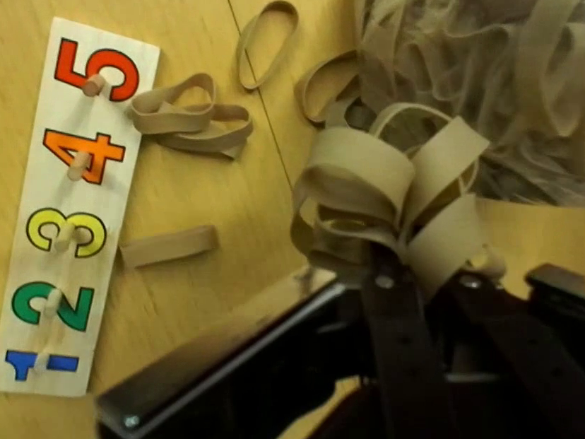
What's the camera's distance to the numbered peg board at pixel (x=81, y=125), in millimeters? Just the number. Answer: 276
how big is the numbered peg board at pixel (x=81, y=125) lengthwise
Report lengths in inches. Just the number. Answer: 8.4
